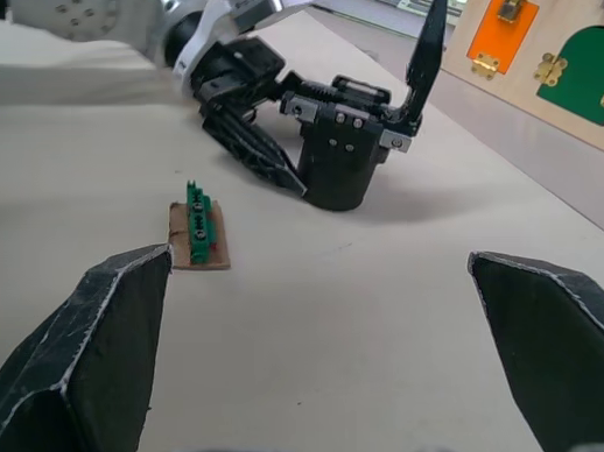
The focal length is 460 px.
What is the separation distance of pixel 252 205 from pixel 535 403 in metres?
0.21

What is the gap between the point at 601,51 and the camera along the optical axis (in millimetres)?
431

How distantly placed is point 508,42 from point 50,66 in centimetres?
44.2

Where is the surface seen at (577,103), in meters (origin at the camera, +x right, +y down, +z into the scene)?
(0.278, -0.124, 0.458)

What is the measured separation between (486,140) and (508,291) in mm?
366

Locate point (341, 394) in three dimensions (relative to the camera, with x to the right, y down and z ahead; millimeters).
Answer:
(16, 71, 195)

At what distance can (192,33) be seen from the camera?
29.1 cm

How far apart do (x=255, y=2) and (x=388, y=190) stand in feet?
0.49

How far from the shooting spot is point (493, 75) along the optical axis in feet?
1.65

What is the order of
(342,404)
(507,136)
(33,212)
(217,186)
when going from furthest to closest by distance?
1. (507,136)
2. (217,186)
3. (33,212)
4. (342,404)

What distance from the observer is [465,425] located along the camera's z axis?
7.71 inches

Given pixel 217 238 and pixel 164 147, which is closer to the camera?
pixel 217 238

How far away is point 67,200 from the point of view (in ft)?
0.80

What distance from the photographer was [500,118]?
0.47m

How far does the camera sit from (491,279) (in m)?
0.10

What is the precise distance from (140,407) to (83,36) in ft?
0.94

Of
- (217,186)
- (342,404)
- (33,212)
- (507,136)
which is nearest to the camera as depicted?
(342,404)

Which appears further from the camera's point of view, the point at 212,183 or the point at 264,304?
the point at 212,183

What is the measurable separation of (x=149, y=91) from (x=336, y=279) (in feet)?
0.71

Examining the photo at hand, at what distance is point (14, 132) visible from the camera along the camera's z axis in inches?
11.00

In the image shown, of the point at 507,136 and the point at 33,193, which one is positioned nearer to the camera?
the point at 33,193

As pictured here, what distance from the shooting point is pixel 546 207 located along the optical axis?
35.0 cm

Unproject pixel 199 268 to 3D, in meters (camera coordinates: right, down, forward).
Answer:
(-0.051, 0.021, 0.228)
